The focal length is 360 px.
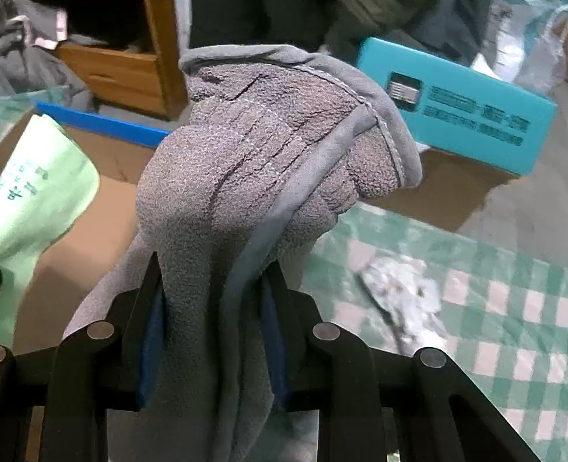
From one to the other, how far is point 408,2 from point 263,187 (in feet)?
1.433

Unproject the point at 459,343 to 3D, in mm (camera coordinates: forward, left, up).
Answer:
(340, -190, -124)

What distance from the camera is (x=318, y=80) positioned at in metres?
0.097

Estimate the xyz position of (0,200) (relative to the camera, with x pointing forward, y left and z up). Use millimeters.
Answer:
(131, 132, 10)

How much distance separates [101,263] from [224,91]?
305 mm

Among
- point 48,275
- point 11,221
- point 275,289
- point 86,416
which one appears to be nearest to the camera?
point 86,416

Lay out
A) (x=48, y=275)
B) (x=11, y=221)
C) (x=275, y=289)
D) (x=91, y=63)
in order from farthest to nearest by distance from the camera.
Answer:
(x=91, y=63) > (x=48, y=275) > (x=11, y=221) > (x=275, y=289)

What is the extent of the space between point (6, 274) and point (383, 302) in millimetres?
292

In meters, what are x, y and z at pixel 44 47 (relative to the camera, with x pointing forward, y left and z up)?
(0.742, 0.656, 0.501)

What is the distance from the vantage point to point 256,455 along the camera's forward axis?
26.6cm

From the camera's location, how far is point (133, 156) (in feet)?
1.097

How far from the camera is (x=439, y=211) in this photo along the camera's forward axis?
691 mm

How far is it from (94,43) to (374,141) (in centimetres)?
103.3

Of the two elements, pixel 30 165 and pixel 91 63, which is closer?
pixel 30 165

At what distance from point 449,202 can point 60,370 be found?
0.708 metres

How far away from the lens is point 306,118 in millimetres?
99

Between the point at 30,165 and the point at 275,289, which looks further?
the point at 30,165

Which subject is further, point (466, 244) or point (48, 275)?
point (466, 244)

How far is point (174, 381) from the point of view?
11.1 cm

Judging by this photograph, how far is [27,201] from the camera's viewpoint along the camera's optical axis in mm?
139

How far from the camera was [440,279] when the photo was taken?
36.3 cm

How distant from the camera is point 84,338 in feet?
0.228
